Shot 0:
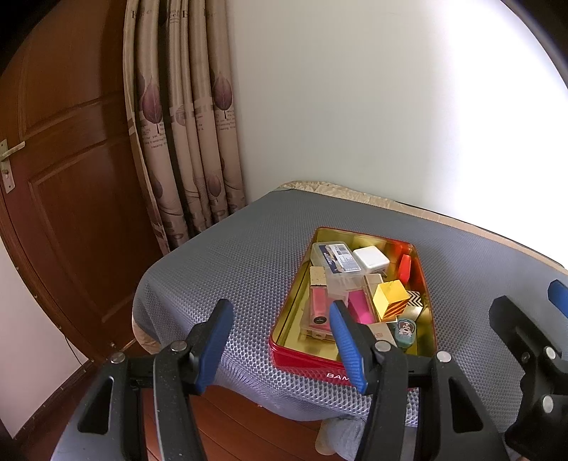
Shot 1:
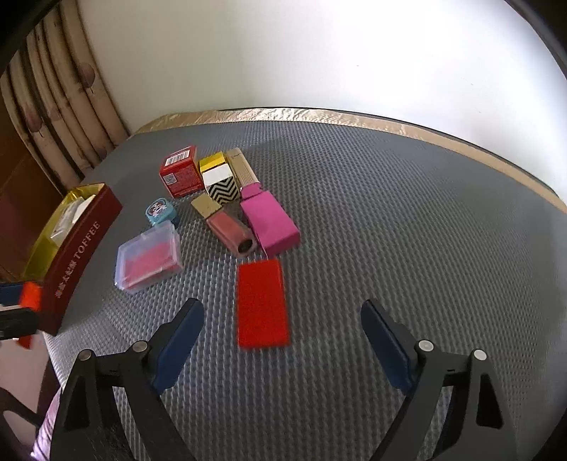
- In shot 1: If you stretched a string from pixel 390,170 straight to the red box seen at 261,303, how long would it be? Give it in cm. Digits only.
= 20.3
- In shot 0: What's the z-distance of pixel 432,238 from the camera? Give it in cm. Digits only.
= 42.7
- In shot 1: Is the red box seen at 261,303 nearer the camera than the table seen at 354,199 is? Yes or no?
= yes
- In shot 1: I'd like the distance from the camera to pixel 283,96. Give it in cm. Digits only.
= 37.9
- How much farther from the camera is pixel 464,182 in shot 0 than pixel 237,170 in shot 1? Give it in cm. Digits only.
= 25.7
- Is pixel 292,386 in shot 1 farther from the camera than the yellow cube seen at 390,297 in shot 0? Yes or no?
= no
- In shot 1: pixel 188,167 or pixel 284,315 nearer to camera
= pixel 284,315
